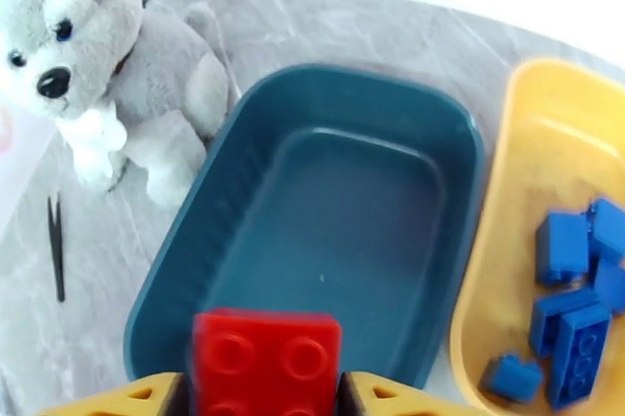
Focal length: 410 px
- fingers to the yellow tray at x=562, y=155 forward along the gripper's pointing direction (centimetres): 17.2
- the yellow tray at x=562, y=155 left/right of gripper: right
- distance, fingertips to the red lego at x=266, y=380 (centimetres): 1.2
